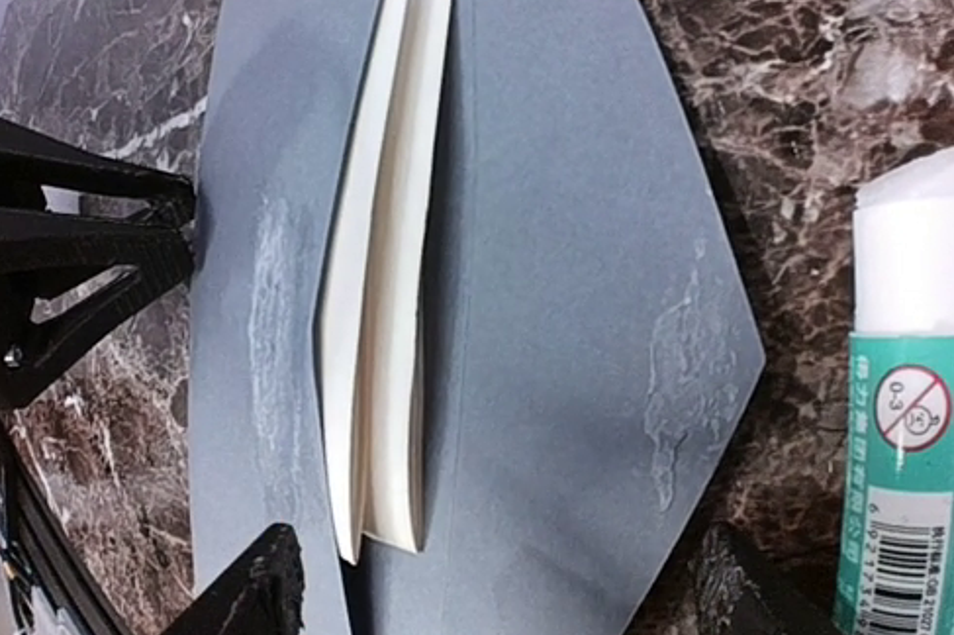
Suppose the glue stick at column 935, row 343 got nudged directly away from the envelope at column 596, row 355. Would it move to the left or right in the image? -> right
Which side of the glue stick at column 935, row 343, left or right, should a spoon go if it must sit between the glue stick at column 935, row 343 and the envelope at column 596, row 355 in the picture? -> left
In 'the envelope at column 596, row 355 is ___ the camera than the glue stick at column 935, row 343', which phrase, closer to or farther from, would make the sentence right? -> farther from
